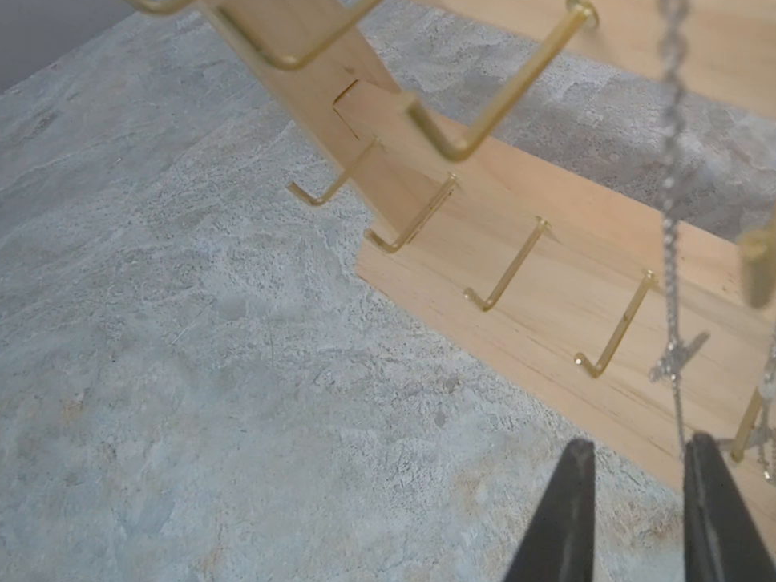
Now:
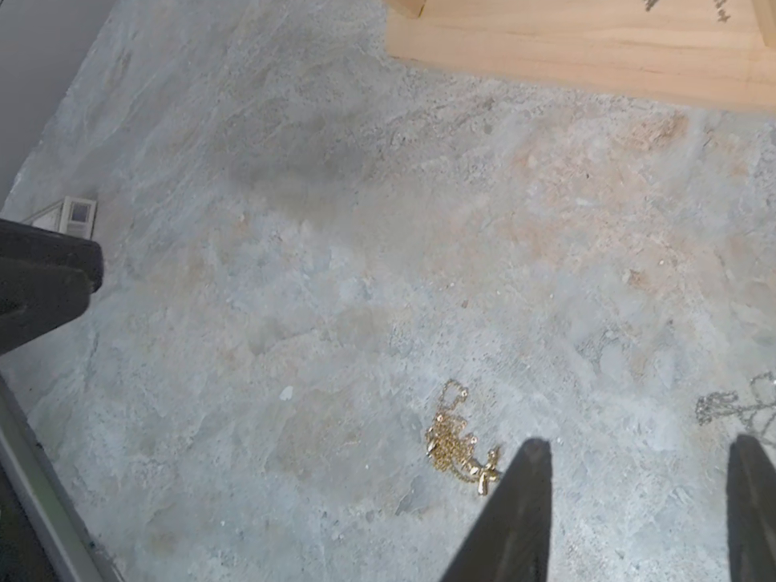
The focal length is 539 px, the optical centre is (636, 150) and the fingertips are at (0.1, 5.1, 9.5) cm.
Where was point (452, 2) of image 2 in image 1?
[448, 242]
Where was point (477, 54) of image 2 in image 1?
[458, 321]
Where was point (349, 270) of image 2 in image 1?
[186, 550]
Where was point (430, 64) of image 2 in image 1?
[398, 301]
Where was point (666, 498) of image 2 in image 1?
out of view
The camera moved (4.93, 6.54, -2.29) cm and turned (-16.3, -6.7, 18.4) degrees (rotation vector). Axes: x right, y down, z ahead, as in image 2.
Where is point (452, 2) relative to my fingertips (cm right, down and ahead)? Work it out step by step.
Same point in image 1: (448, 242)
Lens distortion: small, but non-square pixels can throw off triangulation
Depth ≈ 30.3 cm
Right of the camera ≈ -10.3 cm
Down from the camera ≈ -7.8 cm
From the fingertips = (right, down, depth) - fingertips = (-10.3, -7.8, 30.3) - (0.1, 5.1, 9.5) = (-10.4, -12.9, 20.8) cm
Is that point where the fingertips would close? no
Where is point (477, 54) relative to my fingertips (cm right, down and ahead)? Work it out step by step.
Same point in image 1: (458, 321)
Lens distortion: small, but non-square pixels can throw off triangulation
Depth ≈ 28.5 cm
Right of the camera ≈ -8.4 cm
Down from the camera ≈ -4.7 cm
From the fingertips = (right, down, depth) - fingertips = (-8.4, -4.7, 28.5) - (0.1, 5.1, 9.5) = (-8.5, -9.8, 19.0) cm
Is that point where the fingertips would close? no
